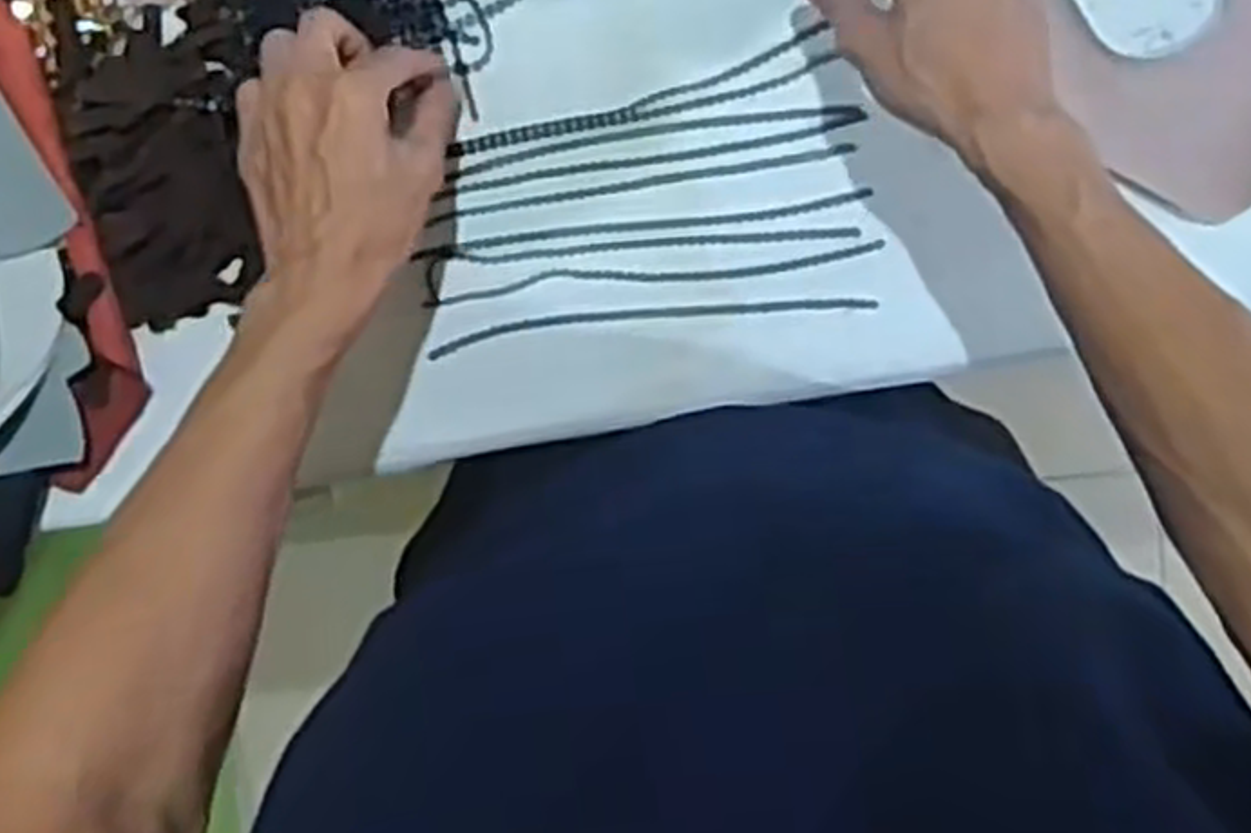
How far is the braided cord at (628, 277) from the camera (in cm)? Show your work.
Edge pixels: (426, 281), (883, 247)
Physical size ~ 23.9 cm
Size in pixels = sqrt((883 - 426)**2 + (281 - 247)**2) = 458 px
Focal length ~ 1350 px
Distance = focal length * physical size / size in pixels = 1350 * 23.9 / 458 = 70.4 cm
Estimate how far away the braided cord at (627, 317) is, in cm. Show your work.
Edge pixels: (432, 350), (877, 300)
Physical size ~ 23.3 cm
Size in pixels = sqrt((877 - 432)**2 + (350 - 300)**2) = 448 px
Distance = focal length * physical size / size in pixels = 1350 * 23.3 / 448 = 70.2 cm
